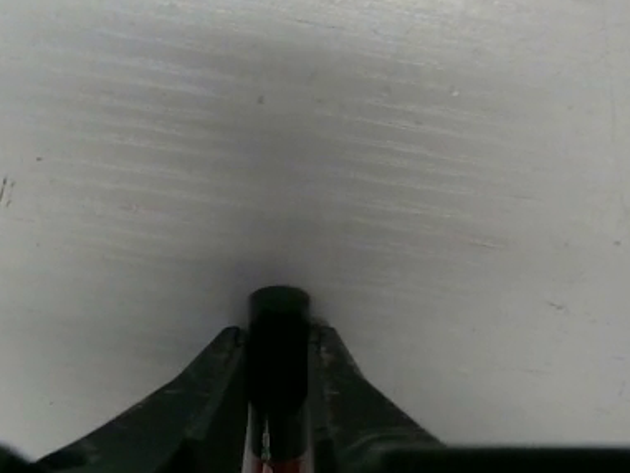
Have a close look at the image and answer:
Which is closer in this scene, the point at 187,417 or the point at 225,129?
the point at 187,417

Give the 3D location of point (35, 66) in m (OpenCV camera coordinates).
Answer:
(-0.053, -0.032, 0.124)

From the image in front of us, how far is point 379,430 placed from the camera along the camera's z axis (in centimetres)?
8.4

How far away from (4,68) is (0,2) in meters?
0.01

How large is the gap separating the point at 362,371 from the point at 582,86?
75 millimetres

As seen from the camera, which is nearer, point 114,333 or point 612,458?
point 612,458

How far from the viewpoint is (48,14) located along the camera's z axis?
0.396ft

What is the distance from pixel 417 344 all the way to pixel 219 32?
0.257 feet

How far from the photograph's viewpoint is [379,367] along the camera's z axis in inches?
5.82

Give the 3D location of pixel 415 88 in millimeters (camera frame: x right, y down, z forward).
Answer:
(19, -28, 127)

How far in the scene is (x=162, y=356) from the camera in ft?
0.48

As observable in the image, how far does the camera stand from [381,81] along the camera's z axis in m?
0.13

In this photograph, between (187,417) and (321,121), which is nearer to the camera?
(187,417)

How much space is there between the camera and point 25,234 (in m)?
0.14

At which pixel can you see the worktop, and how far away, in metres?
(480, 96), 0.128 metres

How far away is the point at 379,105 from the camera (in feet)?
0.42

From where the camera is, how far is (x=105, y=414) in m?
0.15

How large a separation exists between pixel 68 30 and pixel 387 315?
0.283ft
